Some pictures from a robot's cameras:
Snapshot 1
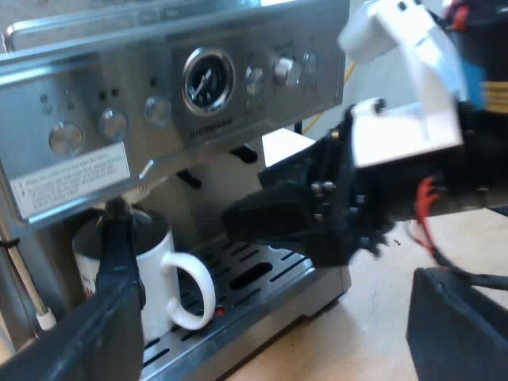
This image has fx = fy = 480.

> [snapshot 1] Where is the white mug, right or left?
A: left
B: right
A
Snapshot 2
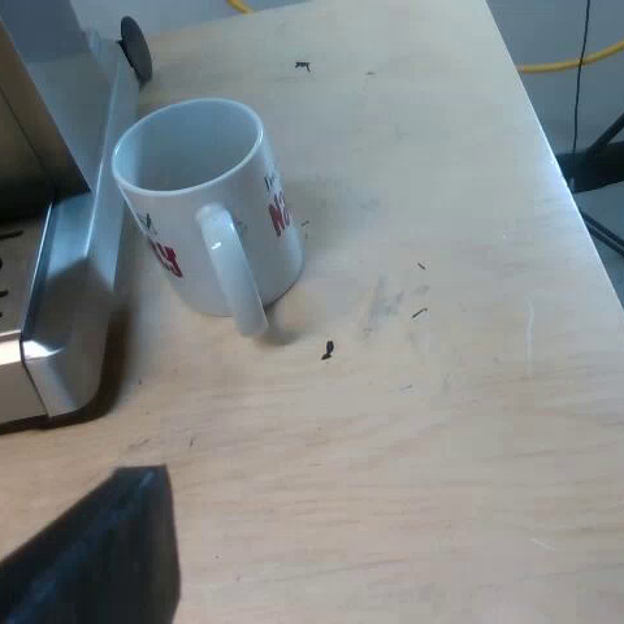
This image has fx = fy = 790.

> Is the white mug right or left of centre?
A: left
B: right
A
